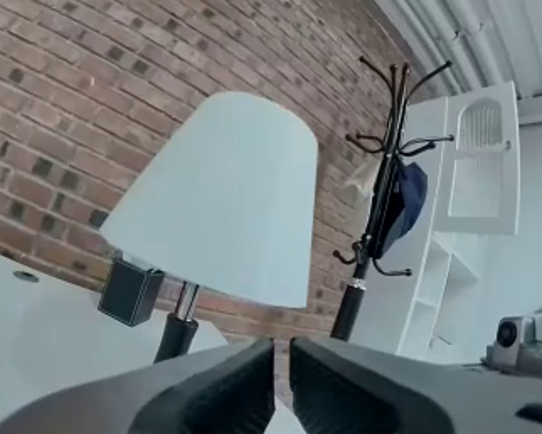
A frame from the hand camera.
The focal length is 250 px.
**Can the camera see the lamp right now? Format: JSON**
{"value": true}

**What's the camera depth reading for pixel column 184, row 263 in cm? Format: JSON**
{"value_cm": 15.8}

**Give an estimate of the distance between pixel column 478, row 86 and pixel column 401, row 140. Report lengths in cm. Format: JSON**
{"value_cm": 141.8}

